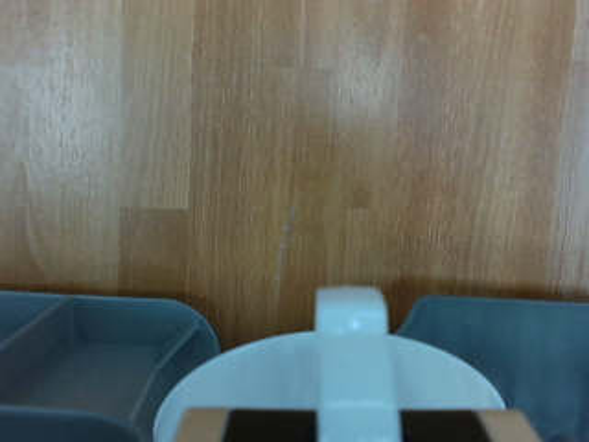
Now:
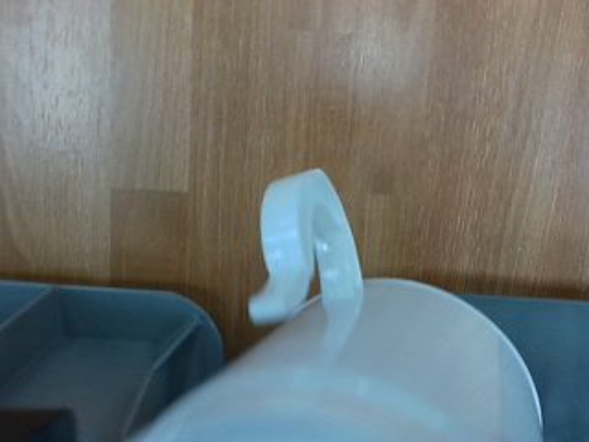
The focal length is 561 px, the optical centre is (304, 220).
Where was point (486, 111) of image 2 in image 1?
[450, 134]
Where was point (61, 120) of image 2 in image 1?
[77, 148]
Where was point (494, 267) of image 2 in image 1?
[464, 273]
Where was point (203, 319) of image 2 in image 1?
[202, 324]
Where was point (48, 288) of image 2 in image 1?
[63, 298]
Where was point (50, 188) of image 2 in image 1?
[66, 208]
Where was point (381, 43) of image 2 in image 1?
[356, 76]
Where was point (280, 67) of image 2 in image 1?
[269, 98]
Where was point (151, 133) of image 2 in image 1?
[156, 158]
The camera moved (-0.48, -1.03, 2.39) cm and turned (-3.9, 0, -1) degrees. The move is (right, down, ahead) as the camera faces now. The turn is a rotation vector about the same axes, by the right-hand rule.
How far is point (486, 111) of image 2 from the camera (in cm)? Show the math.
Match in image 1: (450, 134)
Lens distortion: small
With the camera's turn undone = (450, 134) rotated by (3.9, 0, 1) degrees = (454, 97)
Disparity in x = 454 - 486 = -32 px
Pixels from centre = 454 - 304 = 150 px
Depth = (focal length * move right - pixels from centre * move ahead) / disparity = (561 * (-0.48) - 150 * 2.39) / (-32) = (-269.28 - 358.5) / (-32) = -627.78 / (-32) = 19.6 cm
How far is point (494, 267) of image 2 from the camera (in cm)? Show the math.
Match in image 1: (464, 273)
Lens distortion: small
With the camera's turn undone = (464, 273) rotated by (3.9, 0, 1) degrees = (463, 237)
Disparity in x = 463 - 494 = -31 px
Pixels from centre = 463 - 304 = 159 px
Depth = (focal length * move right - pixels from centre * move ahead) / disparity = (561 * (-0.48) - 159 * 2.39) / (-31) = (-269.28 - 380.01) / (-31) = -649.29 / (-31) = 20.9 cm
